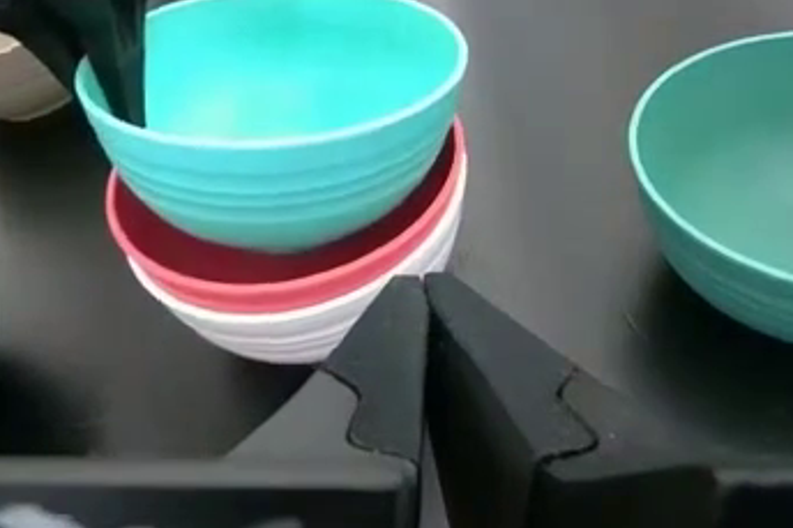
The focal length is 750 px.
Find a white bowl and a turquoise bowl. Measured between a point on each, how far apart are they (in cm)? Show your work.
White bowl: at (300, 319), depth ≈ 26.2 cm
Turquoise bowl: at (277, 114), depth ≈ 36.5 cm
Difference in the image plane ≈ 8.3 cm
Depth difference = 36.5 - 26.2 = 10.3 cm
Distance = √(difference in the image plane² + depth difference²) = √(8.3² + 10.3²) = 13.2 cm
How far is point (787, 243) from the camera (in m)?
0.327
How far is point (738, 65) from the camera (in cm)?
34.0
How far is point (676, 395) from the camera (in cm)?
29.7
